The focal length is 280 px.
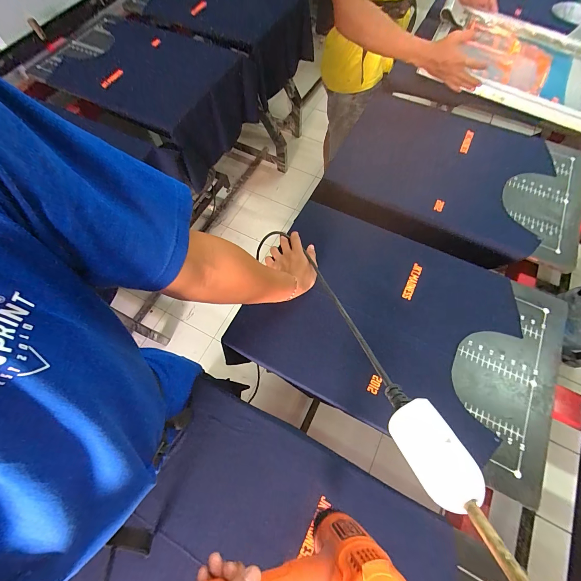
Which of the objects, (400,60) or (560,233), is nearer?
(560,233)

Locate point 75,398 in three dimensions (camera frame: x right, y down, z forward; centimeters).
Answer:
(-16.3, 8.2, 20.9)

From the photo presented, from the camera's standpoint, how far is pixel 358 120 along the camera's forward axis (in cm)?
112.5

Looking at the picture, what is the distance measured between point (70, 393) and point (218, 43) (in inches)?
58.71

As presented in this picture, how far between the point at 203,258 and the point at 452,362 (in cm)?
49.1

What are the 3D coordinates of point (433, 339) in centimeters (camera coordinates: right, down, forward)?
(27.9, 9.5, 53.7)

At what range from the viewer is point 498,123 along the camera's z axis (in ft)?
2.81

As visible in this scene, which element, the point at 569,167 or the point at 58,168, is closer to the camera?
the point at 58,168

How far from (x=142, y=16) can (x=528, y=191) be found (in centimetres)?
169.4

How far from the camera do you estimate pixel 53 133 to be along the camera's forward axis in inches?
7.38

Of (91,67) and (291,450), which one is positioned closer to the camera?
(291,450)

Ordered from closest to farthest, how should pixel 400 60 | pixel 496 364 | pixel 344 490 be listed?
pixel 344 490 < pixel 496 364 < pixel 400 60

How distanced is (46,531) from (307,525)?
359mm

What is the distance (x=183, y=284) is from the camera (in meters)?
0.30

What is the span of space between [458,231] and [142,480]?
75.5cm

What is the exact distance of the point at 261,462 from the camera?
1.569 ft

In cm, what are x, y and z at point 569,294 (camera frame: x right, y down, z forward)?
(136.6, 2.1, 135.1)

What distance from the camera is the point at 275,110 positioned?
2.19 meters

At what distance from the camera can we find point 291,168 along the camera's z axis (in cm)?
207.0

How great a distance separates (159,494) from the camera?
45.1 cm

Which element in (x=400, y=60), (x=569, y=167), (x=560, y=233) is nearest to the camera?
(x=560, y=233)

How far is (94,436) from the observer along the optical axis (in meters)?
0.23

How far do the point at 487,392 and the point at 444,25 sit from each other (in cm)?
109.4
